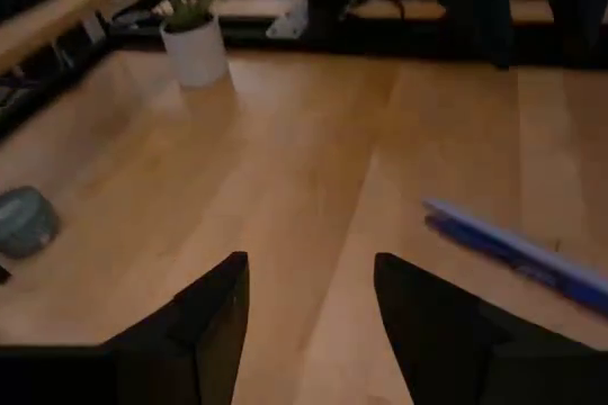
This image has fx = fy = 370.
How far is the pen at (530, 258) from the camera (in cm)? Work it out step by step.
Physical size ≈ 2.4 cm
Endpoints: (523, 275), (537, 245)
Size in pixels = √((537 − 523)² + (275 − 245)²) = 33 px
Depth = focal length × physical size / size in pixels = 370 × 2.4 / 33 = 26.9 cm
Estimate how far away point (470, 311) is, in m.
0.069
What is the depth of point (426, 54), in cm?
44.7
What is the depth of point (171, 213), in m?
0.346
